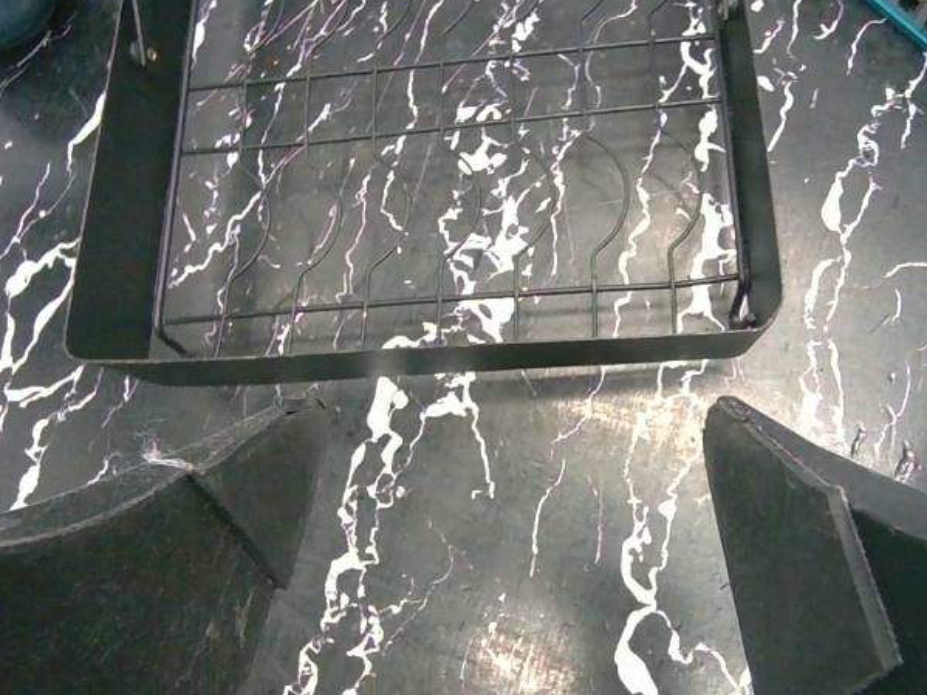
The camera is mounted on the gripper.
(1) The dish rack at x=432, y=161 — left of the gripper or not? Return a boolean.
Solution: true
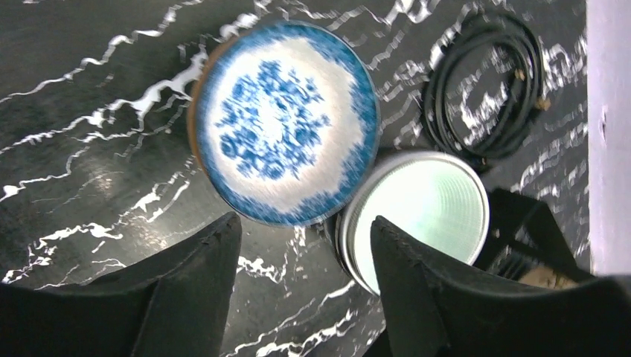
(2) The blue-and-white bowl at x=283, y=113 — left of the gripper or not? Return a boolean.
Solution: true
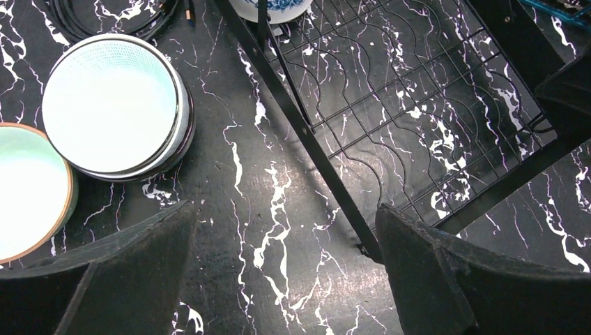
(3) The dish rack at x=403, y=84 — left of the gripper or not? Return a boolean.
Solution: false
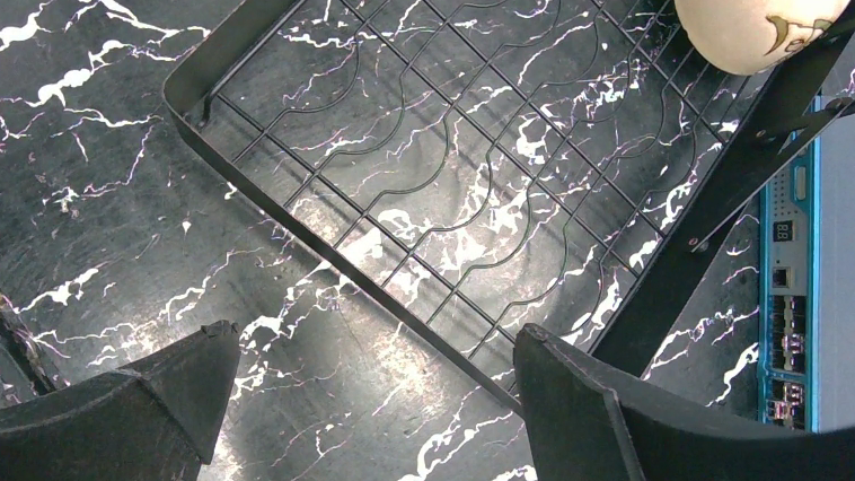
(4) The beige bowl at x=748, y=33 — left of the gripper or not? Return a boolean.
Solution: false
